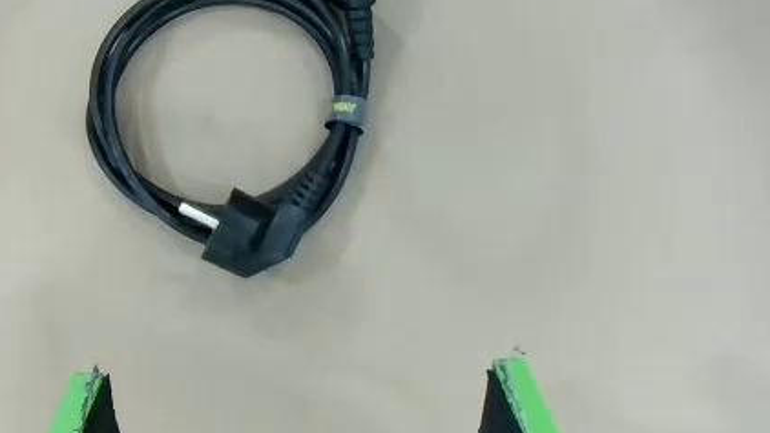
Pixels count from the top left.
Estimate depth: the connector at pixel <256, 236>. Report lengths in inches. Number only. 11.8
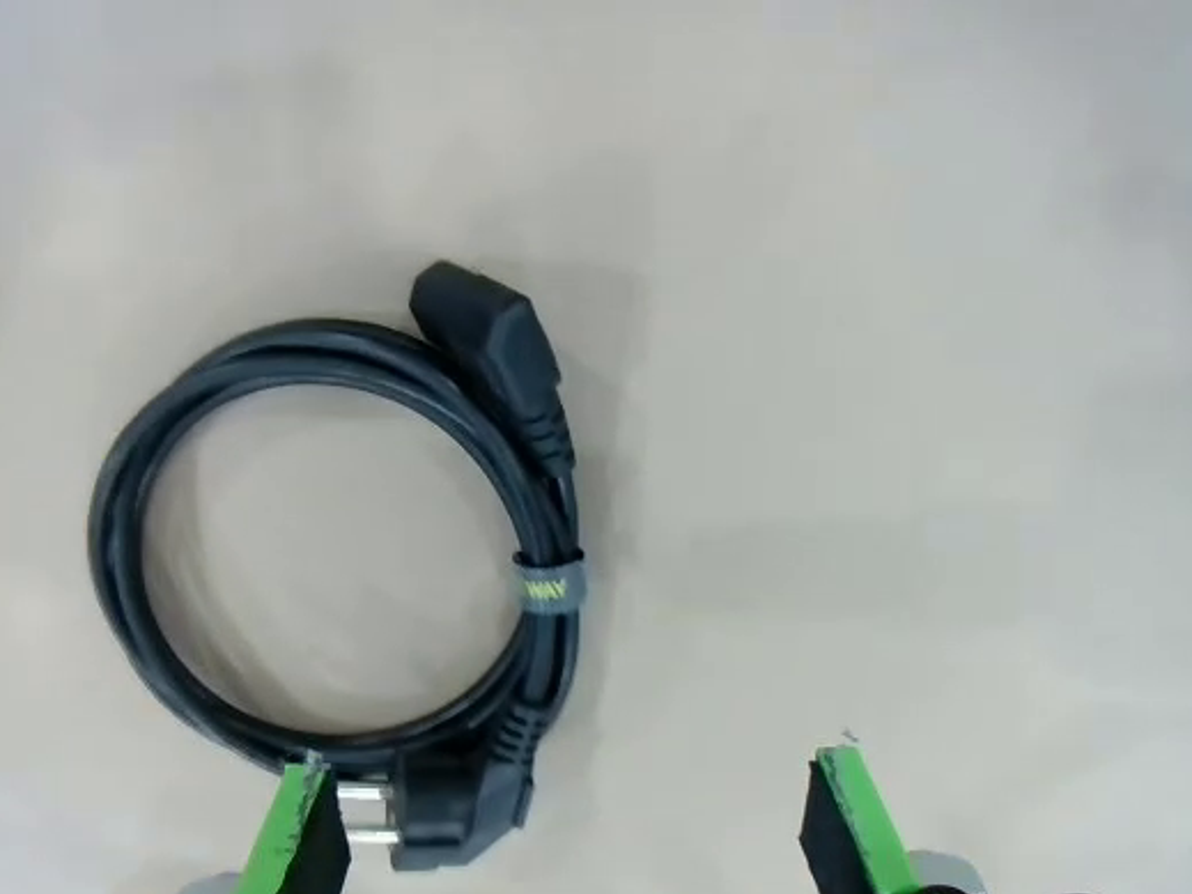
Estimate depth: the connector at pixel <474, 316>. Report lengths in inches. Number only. 7.1
